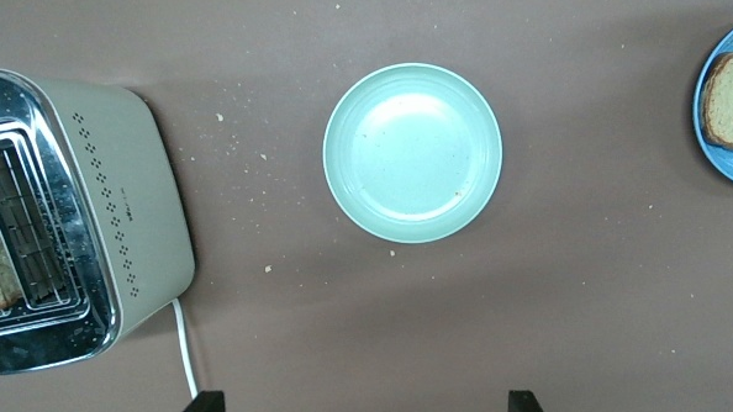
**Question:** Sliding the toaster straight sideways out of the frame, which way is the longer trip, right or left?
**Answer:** right

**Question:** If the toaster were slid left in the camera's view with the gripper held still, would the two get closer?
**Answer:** no

